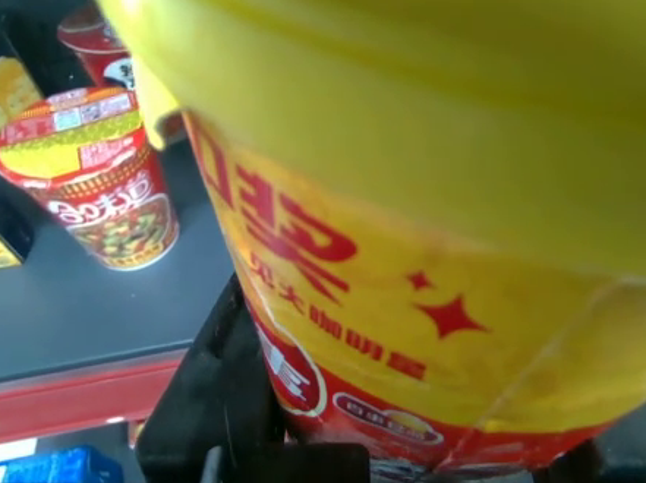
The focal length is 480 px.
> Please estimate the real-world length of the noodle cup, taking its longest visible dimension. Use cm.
About 12.1 centimeters
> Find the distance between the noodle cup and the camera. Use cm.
About 26.8 centimeters
